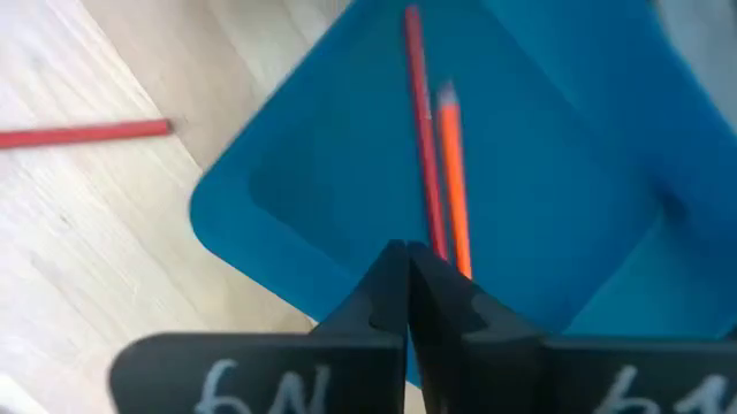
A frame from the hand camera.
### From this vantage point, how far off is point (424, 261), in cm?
8.9 centimetres

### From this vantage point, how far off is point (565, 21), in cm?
18.1 centimetres

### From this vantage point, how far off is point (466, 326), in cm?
6.1 centimetres

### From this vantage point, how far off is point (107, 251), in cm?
19.0 centimetres

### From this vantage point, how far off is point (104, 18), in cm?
17.2 centimetres

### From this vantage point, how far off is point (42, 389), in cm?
19.6 centimetres

